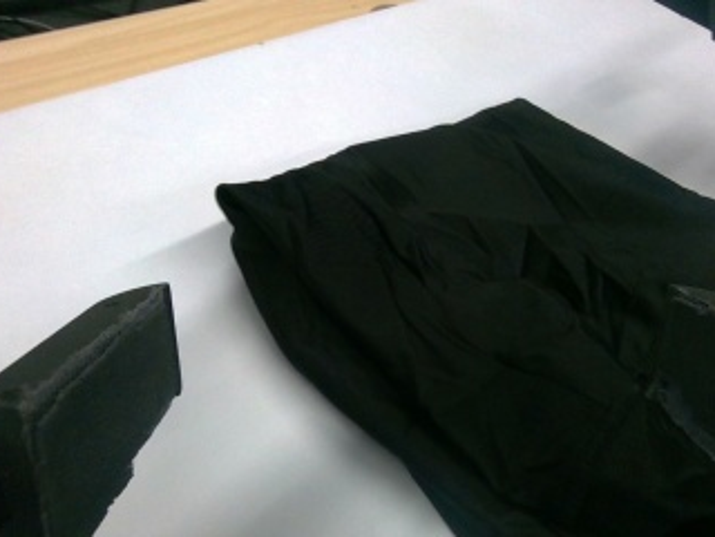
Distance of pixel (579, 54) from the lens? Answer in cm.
36.6 cm from the camera.
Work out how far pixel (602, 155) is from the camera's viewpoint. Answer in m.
Pixel (602, 155) sits about 0.265 m away.
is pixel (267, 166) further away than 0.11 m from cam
Yes.
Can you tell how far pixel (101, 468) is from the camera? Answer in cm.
About 6.7 cm from the camera.
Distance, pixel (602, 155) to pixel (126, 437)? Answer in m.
0.272 m or so.
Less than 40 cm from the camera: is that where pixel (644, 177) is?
Yes.
